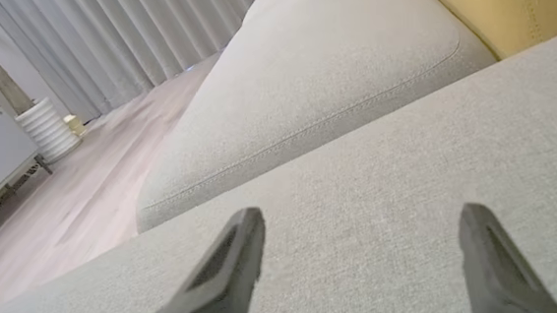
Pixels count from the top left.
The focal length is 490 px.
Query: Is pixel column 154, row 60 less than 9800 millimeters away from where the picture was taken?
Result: yes
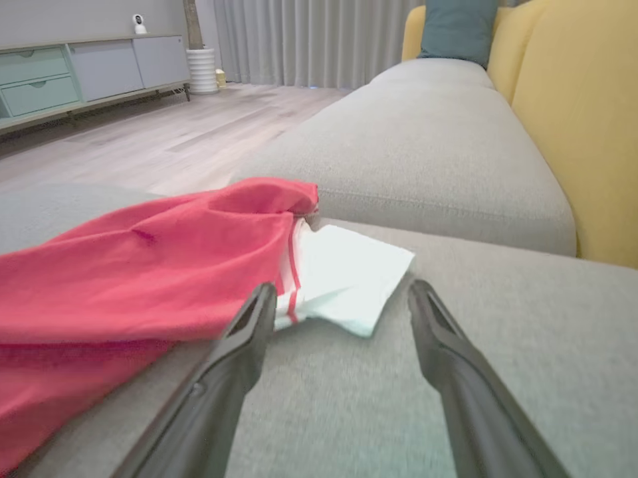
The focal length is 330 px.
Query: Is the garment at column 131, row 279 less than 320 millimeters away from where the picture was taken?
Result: yes
